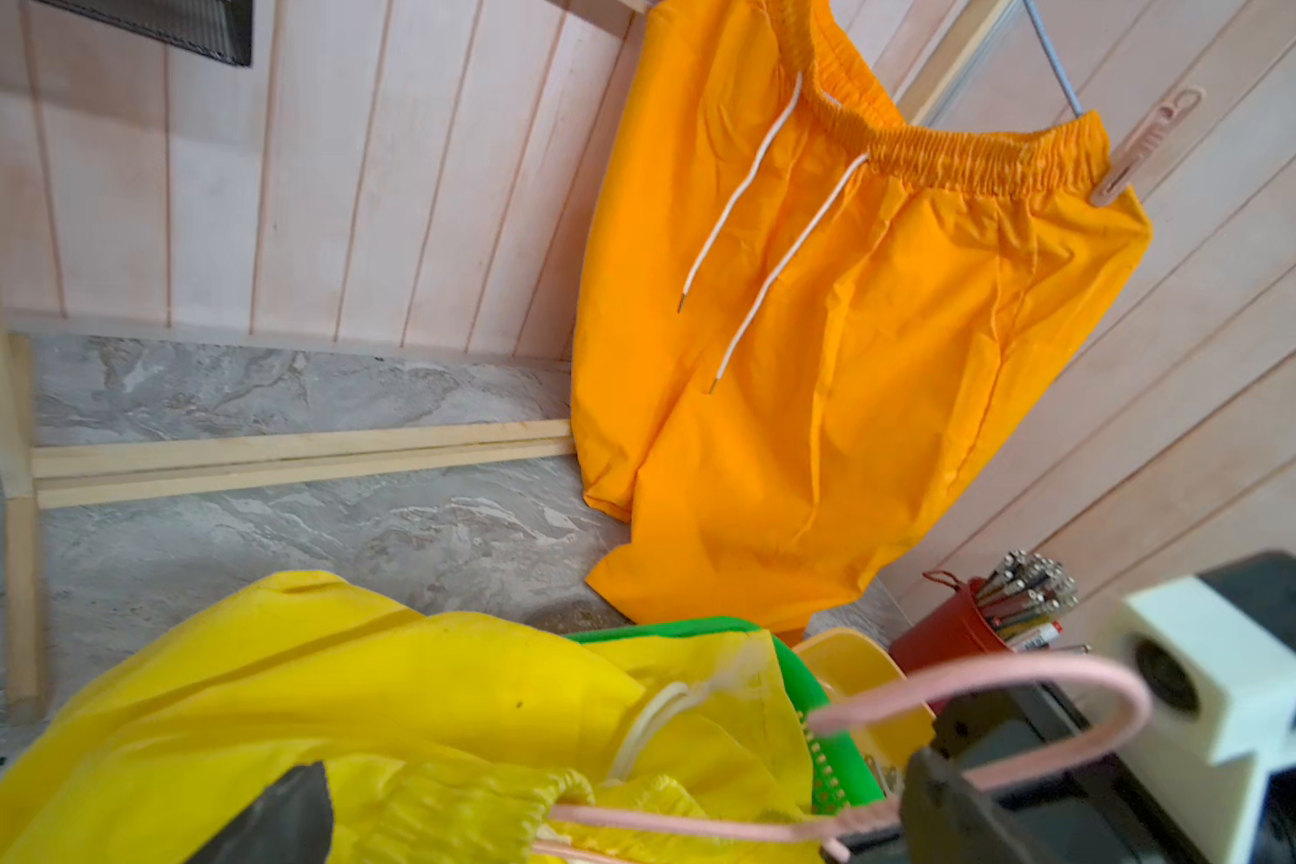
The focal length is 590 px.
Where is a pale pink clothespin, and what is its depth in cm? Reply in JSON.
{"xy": [1147, 143], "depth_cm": 36.3}
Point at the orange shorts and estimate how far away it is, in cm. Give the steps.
Position in the image: (830, 324)
Edge pixels: (599, 203), (999, 448)
Span in pixels = √((999 - 599)² + (448 - 203)²) = 469 px
Physical span ≈ 38.4 cm
Depth = focal length × physical span / span in pixels = 590 × 38.4 / 469 = 48.3 cm
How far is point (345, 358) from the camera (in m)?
0.57
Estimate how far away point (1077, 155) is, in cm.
39.1
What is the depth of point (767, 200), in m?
0.51
